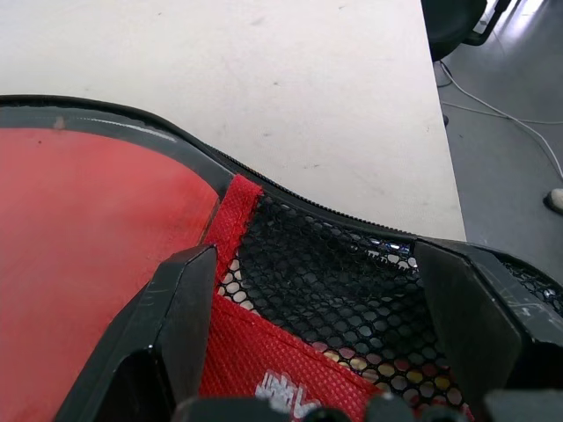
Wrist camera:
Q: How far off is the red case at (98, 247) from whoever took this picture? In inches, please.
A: 4.5
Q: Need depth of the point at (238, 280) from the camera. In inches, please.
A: 4.3
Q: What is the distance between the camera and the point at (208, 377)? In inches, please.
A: 3.6
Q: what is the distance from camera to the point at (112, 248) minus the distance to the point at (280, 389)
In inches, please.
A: 0.9
